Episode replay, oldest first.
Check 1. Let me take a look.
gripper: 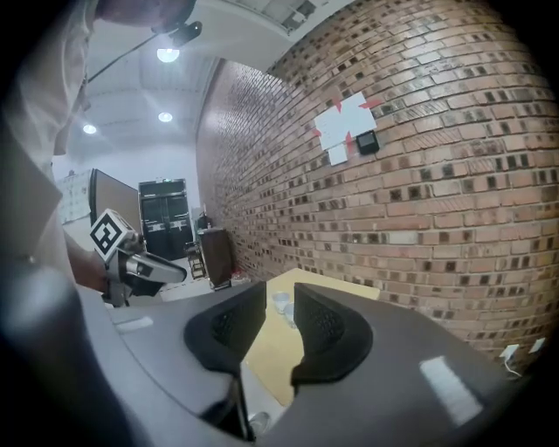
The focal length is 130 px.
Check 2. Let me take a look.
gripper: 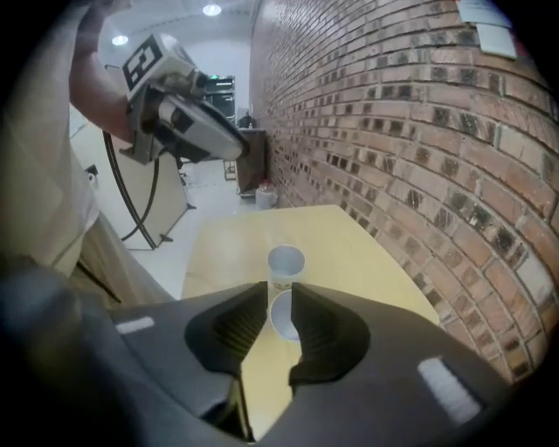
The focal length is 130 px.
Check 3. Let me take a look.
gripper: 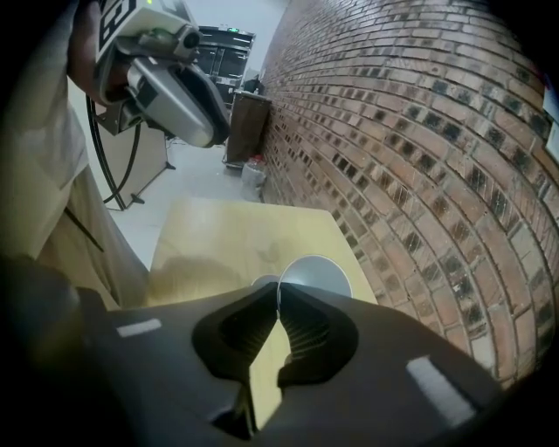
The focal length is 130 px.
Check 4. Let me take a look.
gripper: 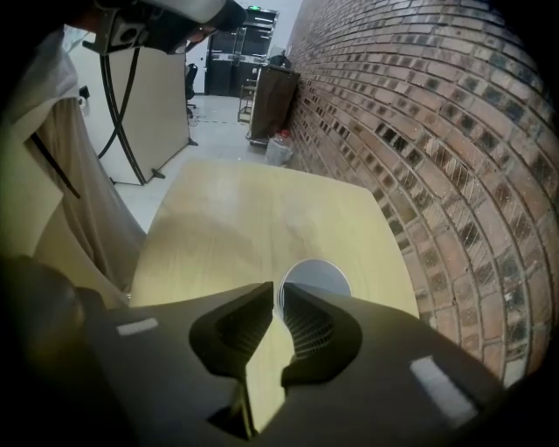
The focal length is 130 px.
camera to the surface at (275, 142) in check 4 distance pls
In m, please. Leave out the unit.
1.18

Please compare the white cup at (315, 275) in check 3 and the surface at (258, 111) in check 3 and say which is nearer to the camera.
white cup at (315, 275) in check 3

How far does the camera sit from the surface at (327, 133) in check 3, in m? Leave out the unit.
0.59

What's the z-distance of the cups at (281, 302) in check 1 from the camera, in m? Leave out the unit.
0.48

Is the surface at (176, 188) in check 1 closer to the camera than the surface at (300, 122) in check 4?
Nope.

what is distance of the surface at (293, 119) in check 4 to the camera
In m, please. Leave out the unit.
1.35

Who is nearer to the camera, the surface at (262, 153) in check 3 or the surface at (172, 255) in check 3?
surface at (172, 255) in check 3

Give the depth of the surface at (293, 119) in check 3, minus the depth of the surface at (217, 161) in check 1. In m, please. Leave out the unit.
-1.31

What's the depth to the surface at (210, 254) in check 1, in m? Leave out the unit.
1.85

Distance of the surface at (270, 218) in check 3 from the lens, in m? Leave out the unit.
0.43

